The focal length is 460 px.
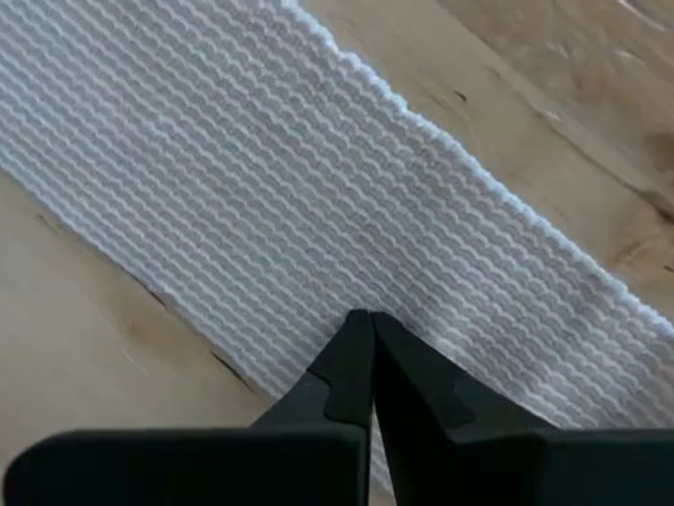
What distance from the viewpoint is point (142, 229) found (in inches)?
4.24

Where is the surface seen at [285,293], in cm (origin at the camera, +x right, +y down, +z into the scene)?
(-1.2, 0.9, 10.7)

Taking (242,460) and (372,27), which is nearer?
(242,460)

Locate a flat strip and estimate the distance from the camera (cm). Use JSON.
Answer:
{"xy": [437, 323], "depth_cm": 10.5}

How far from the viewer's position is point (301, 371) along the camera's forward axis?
111mm

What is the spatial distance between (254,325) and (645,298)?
8.8 cm

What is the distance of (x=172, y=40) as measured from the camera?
0.317 ft

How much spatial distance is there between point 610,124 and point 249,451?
0.09m

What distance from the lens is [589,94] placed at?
92 mm

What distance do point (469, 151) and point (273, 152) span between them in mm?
42

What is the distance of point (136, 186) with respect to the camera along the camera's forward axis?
10.4cm

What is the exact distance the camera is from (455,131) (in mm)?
96

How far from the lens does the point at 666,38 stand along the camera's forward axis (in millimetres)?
88

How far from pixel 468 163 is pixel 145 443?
0.08 meters

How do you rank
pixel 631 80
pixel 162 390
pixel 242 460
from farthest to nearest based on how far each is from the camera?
1. pixel 162 390
2. pixel 631 80
3. pixel 242 460

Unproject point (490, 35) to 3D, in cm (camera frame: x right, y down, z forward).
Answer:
(3.1, -4.3, 9.1)

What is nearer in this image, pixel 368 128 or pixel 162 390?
pixel 368 128

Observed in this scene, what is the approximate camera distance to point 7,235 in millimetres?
112
